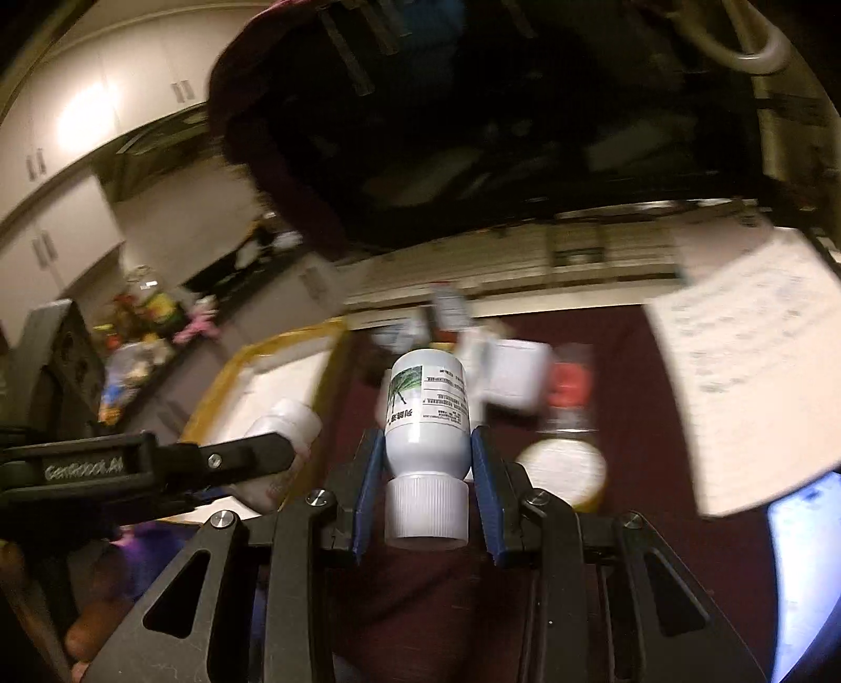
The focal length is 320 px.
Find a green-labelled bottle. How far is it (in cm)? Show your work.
Location: (426, 415)
Opposite edges: (385, 450), (470, 449)
Span in the image = √((470 - 385)² + (450 - 449)²) = 85 px
Real span ≈ 3.1 cm
Distance = focal length · real span / span in the image = 320 · 3.1 / 85 = 11.7 cm
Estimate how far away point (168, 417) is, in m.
0.759
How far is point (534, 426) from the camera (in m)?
0.210
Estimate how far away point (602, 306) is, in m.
0.268
